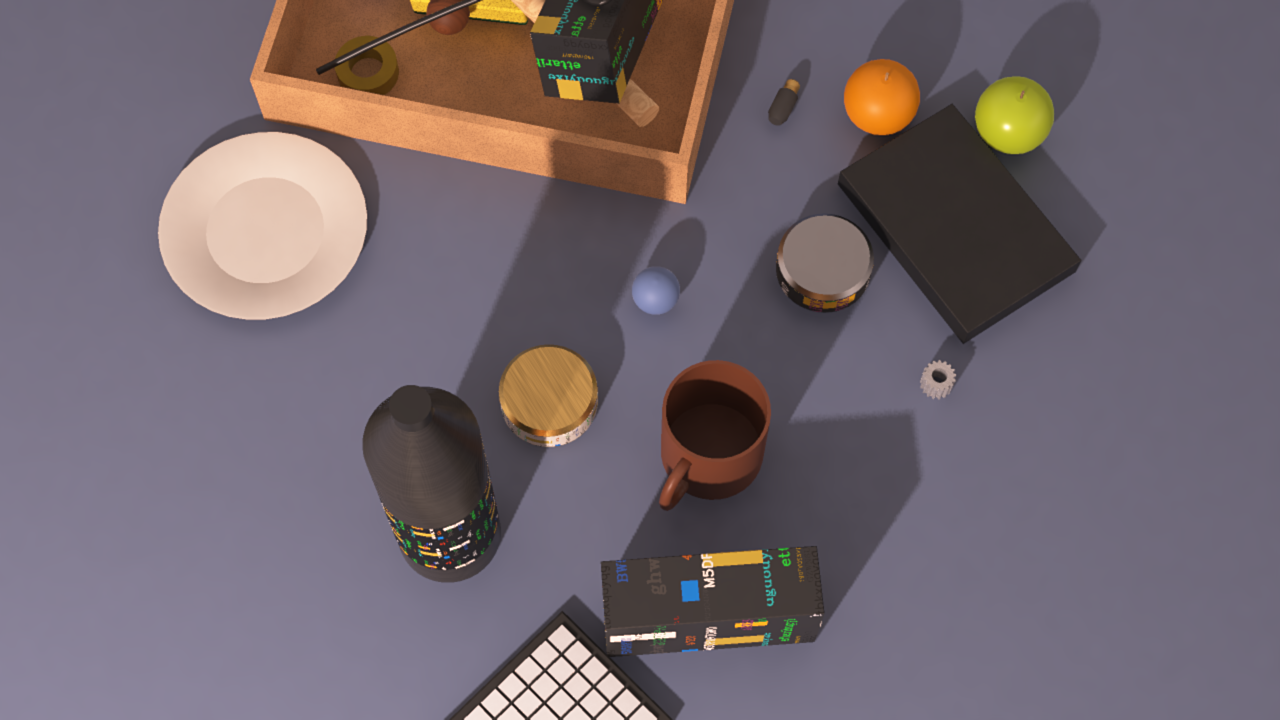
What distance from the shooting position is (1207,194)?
5.847 feet

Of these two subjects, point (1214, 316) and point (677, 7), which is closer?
point (1214, 316)

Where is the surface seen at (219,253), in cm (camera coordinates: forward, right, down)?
(175.4, -37.9, -9.6)

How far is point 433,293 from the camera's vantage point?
174.4cm

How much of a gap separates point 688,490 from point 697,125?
325 millimetres

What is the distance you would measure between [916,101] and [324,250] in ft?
1.811

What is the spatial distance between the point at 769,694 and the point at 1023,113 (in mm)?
566

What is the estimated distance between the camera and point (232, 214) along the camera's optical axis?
1769 mm

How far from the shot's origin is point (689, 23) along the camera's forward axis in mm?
1845

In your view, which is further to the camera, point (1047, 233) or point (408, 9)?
point (408, 9)

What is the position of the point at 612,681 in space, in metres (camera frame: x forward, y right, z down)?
(1.596, -0.023, 0.264)

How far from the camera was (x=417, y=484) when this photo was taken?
1420 millimetres

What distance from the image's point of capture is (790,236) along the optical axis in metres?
1.727

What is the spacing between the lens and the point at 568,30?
1658mm

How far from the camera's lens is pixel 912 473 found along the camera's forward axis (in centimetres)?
168.1

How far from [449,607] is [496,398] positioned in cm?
19.1

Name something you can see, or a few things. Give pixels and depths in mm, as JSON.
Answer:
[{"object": "box", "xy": [958, 223], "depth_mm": 1741}, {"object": "mug", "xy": [714, 428], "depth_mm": 1692}]

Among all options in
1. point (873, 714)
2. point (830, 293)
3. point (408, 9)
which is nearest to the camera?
point (873, 714)
